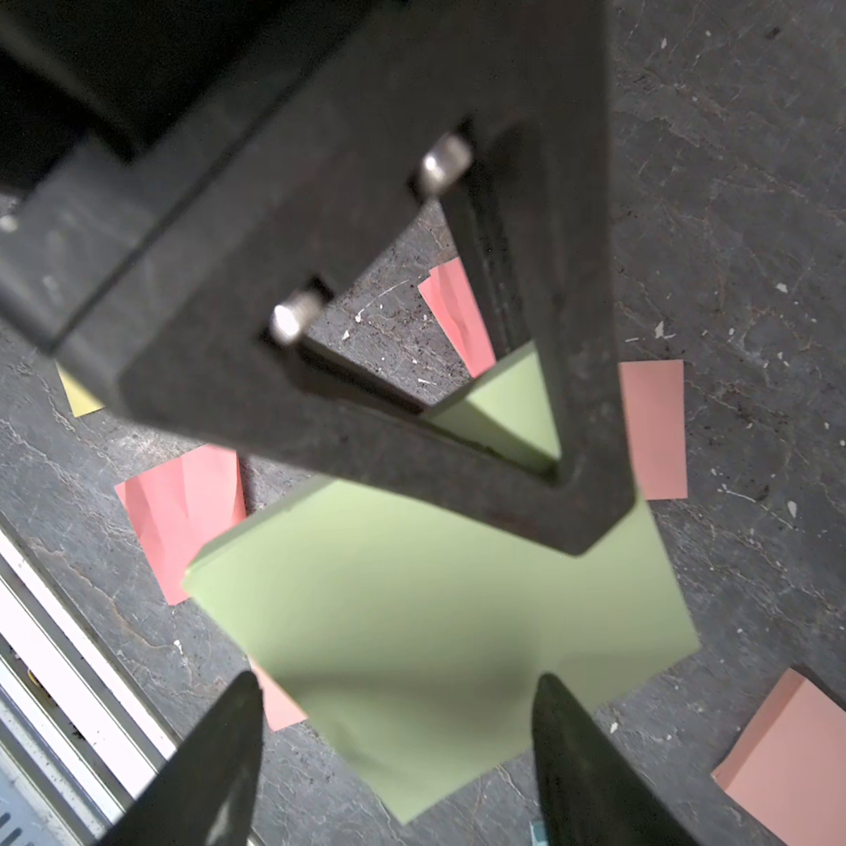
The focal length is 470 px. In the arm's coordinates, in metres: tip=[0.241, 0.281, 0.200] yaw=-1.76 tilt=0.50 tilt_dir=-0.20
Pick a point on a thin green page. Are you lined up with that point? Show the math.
Thin green page: at (407, 615)
Where the gripper would land: (406, 694)
Error right in the picture ≈ 0.000 m
Error up in the picture ≈ 0.018 m
Picture right, in the arm's axes = (cos(yaw), sin(yaw)) = (cos(-1.76), sin(-1.76)) = (-0.188, -0.982)
Picture up, in the arm's axes = (-sin(yaw), cos(yaw)) = (0.982, -0.188)
Move = error right * picture right + error up * picture up = 0.000 * (-0.188, -0.982) + 0.018 * (0.982, -0.188) = (0.018, -0.003) m
New position = tip + move = (0.241, 0.281) + (0.018, -0.003) = (0.259, 0.278) m
Distance to move = sqrt(0.018^2 + (-0.003)^2) = 0.018 m
Lined up (within 0.02 m)? 0.018 < 0.02, so yes
